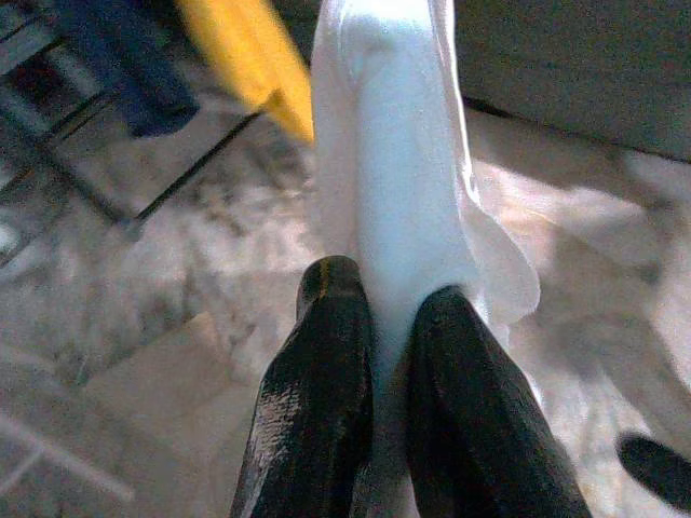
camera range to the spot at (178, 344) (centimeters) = 93.6
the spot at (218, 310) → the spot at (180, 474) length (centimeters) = 32.7
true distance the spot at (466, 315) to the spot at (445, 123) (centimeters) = 4.0
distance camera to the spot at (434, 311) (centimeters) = 6.9
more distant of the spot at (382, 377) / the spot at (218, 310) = spot at (218, 310)
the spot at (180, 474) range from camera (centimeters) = 80.8
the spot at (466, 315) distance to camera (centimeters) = 6.7
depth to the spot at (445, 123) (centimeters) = 8.6
